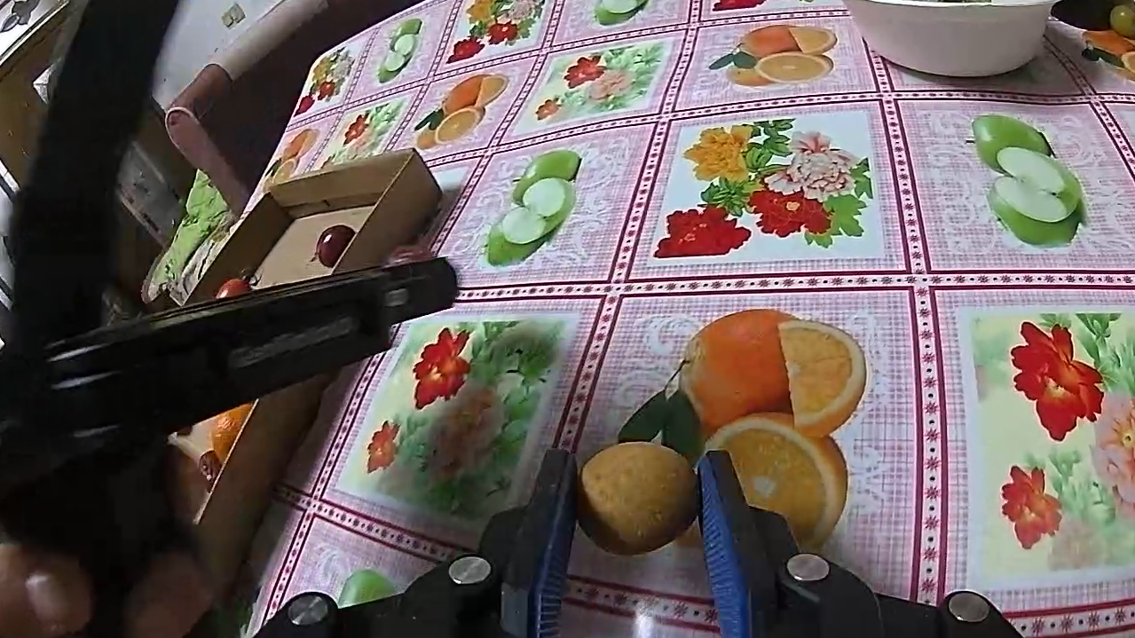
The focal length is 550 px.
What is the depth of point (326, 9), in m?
1.25
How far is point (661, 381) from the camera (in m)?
0.20
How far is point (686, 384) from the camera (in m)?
0.19
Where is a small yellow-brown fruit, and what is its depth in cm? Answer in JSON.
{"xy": [635, 490], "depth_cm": 11.3}
